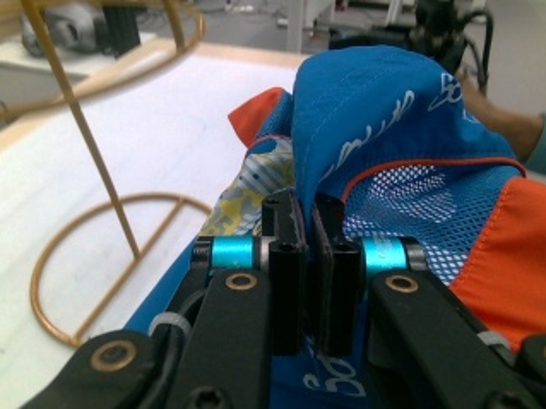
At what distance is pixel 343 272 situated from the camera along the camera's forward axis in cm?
8.1

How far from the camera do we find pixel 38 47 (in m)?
2.181

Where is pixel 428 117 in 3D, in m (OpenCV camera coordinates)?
(0.066, -0.037, 0.159)

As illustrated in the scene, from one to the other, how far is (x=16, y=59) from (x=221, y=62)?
225.6cm

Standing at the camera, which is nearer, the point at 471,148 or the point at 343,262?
the point at 343,262

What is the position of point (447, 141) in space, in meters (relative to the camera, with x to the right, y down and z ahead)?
(0.077, -0.028, 0.165)

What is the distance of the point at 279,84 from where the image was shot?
21.84 inches

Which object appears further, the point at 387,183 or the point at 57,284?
the point at 57,284

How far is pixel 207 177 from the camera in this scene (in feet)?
1.272

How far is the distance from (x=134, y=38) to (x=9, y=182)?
118.1 cm

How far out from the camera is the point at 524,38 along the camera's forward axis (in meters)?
2.830

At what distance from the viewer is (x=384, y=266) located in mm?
82

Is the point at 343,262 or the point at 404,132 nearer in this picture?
the point at 343,262

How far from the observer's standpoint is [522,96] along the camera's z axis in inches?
83.58

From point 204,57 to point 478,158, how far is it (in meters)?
0.560

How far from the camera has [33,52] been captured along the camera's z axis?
2.202 m

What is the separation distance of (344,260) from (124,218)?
22.7 cm

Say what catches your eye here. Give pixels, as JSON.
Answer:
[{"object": "blue cap", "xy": [379, 136]}]
